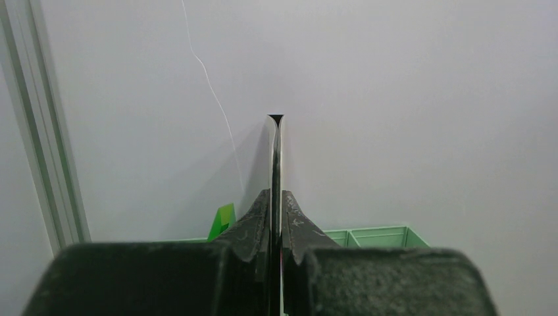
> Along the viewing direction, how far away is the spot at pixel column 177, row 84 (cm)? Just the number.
31.7
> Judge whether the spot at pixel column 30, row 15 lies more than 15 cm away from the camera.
yes
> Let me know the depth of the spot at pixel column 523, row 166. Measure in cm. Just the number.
34.9
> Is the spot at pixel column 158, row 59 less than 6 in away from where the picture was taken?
no
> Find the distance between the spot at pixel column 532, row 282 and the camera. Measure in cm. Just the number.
39.9
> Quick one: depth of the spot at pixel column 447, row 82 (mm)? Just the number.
322
